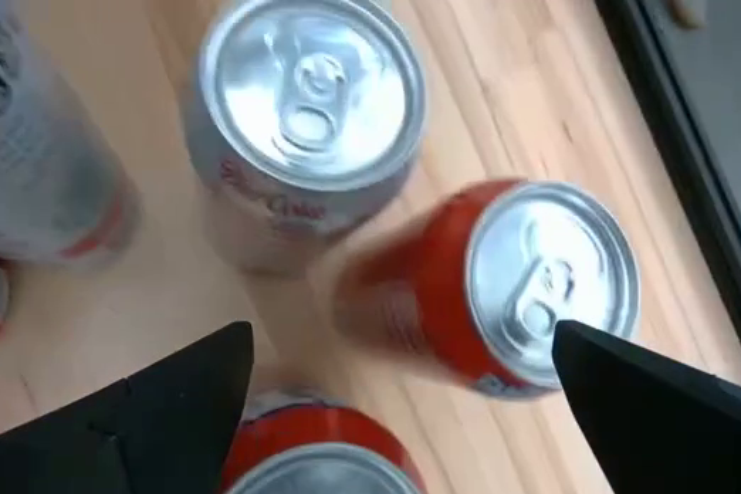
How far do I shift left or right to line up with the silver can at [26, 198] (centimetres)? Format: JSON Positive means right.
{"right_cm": -9.4}

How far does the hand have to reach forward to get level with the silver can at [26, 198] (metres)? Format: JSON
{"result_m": 0.014}

